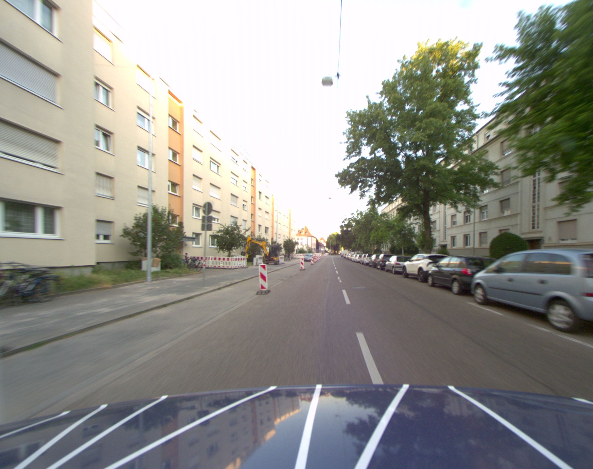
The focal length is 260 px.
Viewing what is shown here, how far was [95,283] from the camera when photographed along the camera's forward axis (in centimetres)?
1085

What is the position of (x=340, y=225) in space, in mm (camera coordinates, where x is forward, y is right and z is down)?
(75321, 13233, -2432)

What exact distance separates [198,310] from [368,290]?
22.2 ft

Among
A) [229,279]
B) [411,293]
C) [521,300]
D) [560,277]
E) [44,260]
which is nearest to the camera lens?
[560,277]

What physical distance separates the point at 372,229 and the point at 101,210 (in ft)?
137

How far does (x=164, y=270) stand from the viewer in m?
17.6

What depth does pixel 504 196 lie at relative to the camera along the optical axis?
965 inches

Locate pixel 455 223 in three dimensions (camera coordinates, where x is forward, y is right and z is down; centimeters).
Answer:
(3564, 2318, -156)

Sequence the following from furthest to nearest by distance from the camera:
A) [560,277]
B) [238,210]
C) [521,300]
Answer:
[238,210]
[521,300]
[560,277]

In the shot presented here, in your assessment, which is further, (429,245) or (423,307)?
(429,245)

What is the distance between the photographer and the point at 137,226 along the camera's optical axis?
16293mm

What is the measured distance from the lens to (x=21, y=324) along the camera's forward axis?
20.8ft

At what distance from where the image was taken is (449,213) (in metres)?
36.6

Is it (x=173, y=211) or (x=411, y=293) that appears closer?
(x=411, y=293)

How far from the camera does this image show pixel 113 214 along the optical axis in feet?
56.7

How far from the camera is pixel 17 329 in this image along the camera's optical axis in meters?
5.93

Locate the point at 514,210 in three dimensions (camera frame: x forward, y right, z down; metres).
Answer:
(22.98, 20.84, -2.26)

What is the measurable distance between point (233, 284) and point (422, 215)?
62.7 feet

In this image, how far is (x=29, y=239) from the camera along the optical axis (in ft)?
36.1

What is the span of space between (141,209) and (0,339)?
15.5 metres

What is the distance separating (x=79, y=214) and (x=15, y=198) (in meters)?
2.25

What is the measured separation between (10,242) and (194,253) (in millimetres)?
15424

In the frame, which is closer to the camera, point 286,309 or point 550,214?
point 286,309
